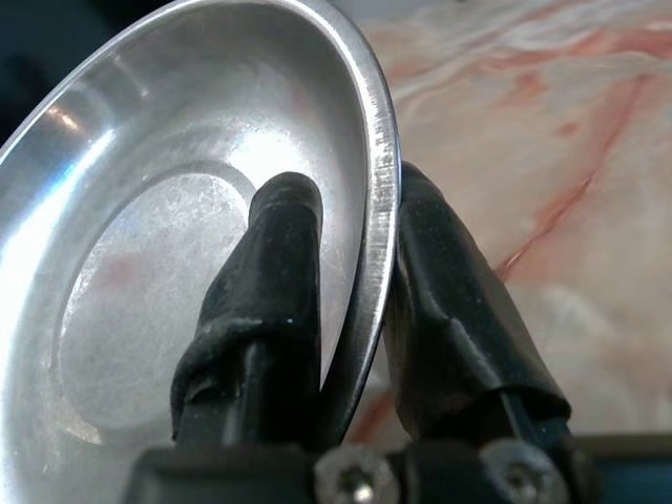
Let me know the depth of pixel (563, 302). approximately 0.17m
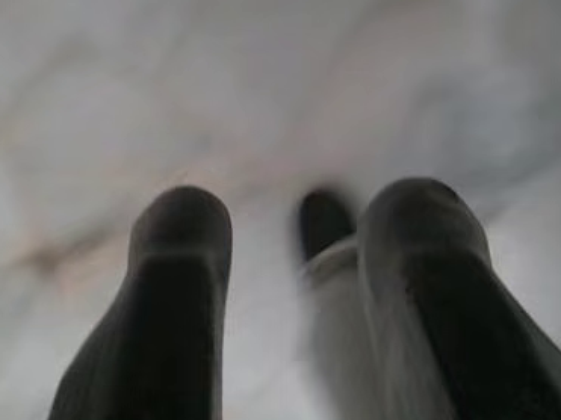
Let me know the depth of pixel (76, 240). approximately 0.63m
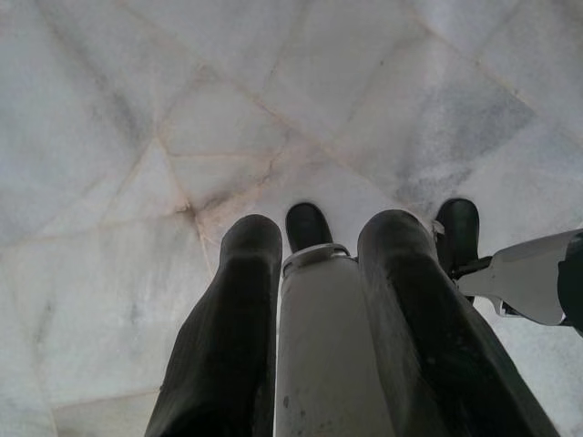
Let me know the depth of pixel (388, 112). approximately 0.59m
